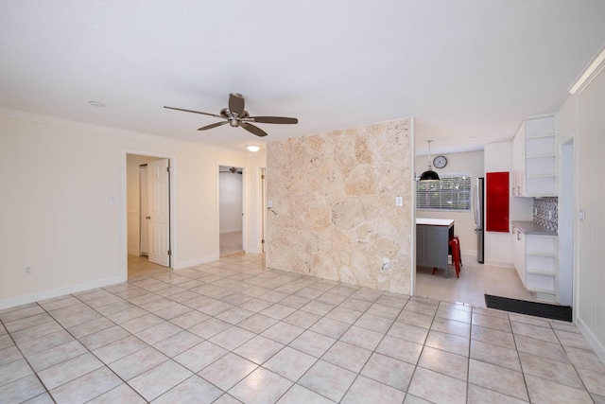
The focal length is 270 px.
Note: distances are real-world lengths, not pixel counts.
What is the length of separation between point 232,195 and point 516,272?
847cm

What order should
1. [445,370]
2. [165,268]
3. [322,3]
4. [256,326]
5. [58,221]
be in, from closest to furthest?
[322,3]
[445,370]
[256,326]
[58,221]
[165,268]

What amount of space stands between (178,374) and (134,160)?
5468 mm

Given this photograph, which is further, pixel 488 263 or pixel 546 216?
pixel 488 263

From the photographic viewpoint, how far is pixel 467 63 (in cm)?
218

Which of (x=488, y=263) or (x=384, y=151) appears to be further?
(x=488, y=263)

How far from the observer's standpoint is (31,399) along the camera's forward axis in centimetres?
179

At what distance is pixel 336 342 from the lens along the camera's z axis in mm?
2492

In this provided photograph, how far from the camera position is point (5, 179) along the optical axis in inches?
130

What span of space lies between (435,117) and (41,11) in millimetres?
3971

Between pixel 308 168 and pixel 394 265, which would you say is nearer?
pixel 394 265

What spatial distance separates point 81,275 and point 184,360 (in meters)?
2.86

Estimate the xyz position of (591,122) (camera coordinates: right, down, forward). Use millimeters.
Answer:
(2620, -720, 2408)

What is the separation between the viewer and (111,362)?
218 cm

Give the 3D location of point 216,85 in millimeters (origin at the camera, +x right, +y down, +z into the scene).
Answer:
(-839, -1127, 2574)

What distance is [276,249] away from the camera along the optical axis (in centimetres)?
504

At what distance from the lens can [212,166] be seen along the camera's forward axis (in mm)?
5637

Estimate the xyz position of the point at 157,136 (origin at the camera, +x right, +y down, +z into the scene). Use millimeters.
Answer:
(-2566, -1154, 4695)

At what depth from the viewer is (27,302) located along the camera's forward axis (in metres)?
3.45

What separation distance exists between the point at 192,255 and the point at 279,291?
2.39 m

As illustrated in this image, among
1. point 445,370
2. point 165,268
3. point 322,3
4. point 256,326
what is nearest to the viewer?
point 322,3

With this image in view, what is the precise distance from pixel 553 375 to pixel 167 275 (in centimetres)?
498

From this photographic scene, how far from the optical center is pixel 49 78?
7.90ft
